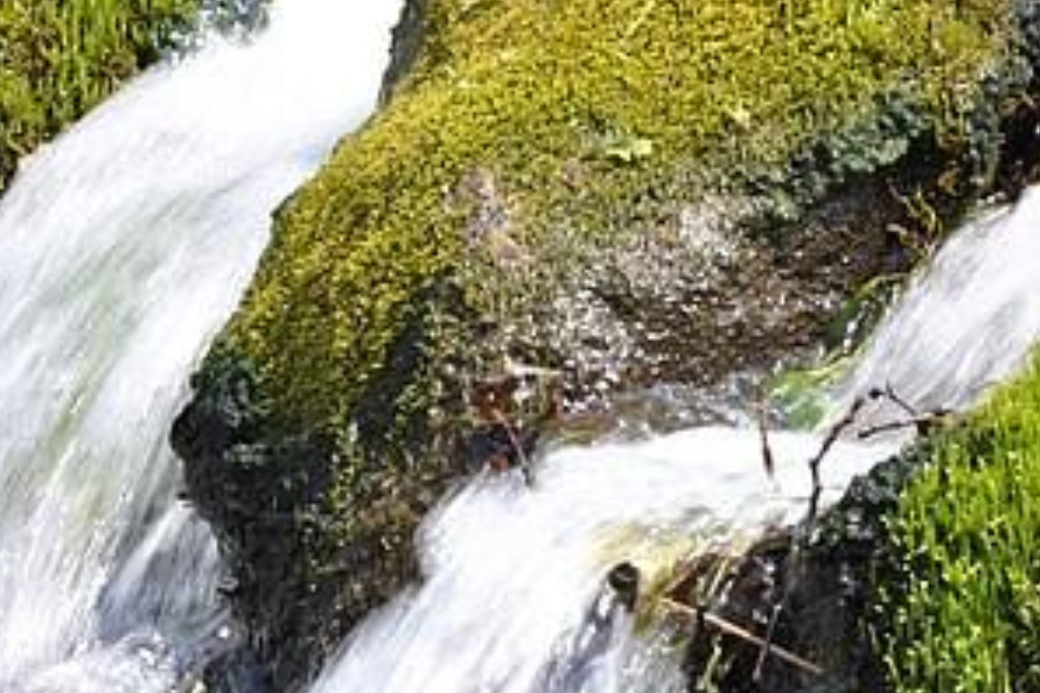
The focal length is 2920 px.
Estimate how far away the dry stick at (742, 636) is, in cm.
412.5
